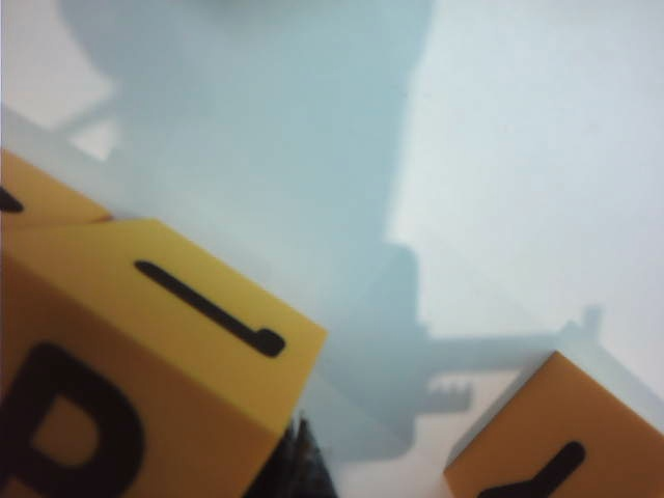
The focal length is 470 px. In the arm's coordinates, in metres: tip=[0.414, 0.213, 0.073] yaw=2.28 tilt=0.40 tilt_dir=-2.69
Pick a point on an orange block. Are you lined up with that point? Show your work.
Orange block: at (563, 440)
Where the gripper would land: (294, 358)
Gap right in the image ≈ 0.066 m
Gap up in the image ≈ -0.013 m
Image right, in the arm's axes = (cos(yaw), sin(yaw)) = (cos(2.28), sin(2.28)) = (-0.651, 0.759)
Image up, in the arm's axes = (-sin(yaw), cos(yaw)) = (-0.759, -0.651)
Move = gap right × image right + gap up × image up = 0.066 × (-0.651, 0.759) + (-0.013) × (-0.759, -0.651) = (-0.033, 0.059) m
Goal = tip + move = (0.414, 0.213) + (-0.033, 0.059) = (0.381, 0.272) m
Length of the move = √((-0.033)² + 0.059²) = 0.068 m
Lined up (within 0.02 m)? 0.068 ≥ 0.02, so no
